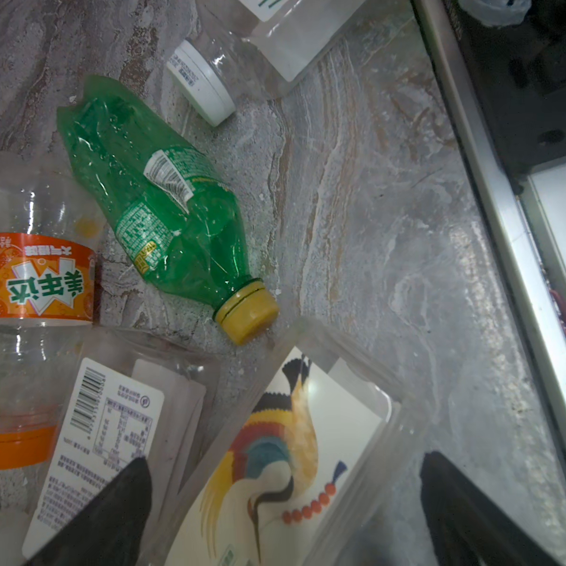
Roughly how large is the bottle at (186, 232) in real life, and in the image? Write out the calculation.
Physical size ≈ 16.2 cm
Opposite edges: (85, 82), (255, 335)
Apparent size = √((255 - 85)² + (335 - 82)²) = 305 px
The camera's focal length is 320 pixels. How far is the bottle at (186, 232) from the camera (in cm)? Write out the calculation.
Depth = focal length × physical size / apparent size = 320 × 16.2 / 305 = 17.0 cm
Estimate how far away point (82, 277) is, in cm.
18.5
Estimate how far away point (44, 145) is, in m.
0.24
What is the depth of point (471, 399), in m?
0.15
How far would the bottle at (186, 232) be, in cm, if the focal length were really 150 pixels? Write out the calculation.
Depth = focal length × physical size / apparent size = 150 × 16.2 / 305 = 8.0 cm
